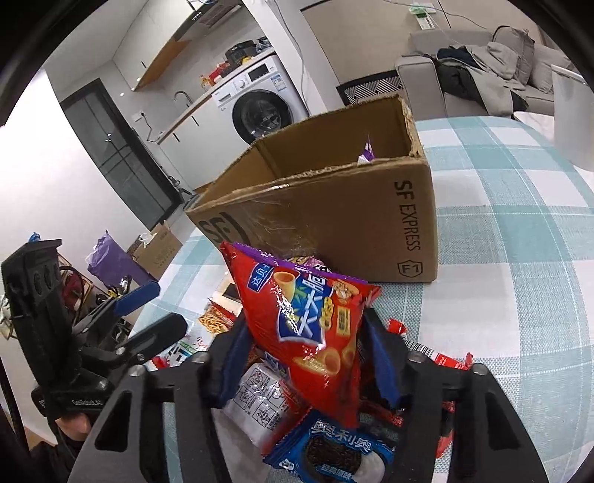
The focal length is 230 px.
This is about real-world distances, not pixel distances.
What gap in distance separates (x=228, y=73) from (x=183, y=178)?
5.529 ft

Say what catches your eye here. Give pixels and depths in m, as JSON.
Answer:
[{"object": "red corn-snack bag", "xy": [307, 327], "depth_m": 0.094}, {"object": "Oreo pack", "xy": [334, 449], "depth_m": 0.096}]

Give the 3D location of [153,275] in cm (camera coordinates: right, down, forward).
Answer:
(-115.0, 14.1, 141.5)

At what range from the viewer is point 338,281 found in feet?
0.374

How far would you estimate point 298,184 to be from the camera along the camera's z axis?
137 millimetres

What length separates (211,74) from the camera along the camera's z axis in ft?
5.721

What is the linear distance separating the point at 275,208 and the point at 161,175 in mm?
3249

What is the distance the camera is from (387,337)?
89mm

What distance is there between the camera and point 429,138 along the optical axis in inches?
12.99

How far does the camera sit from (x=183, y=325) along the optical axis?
0.129m

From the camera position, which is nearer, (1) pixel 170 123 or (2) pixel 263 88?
(2) pixel 263 88

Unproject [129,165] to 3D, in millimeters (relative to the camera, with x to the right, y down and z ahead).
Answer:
(-2269, -1167, 2056)

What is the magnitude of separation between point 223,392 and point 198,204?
0.194 meters

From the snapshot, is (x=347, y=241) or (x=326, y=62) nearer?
(x=347, y=241)

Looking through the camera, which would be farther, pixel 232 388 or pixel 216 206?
pixel 216 206

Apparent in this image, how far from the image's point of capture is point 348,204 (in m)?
0.136

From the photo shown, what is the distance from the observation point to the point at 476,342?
12.3cm

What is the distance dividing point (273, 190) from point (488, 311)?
18.5cm
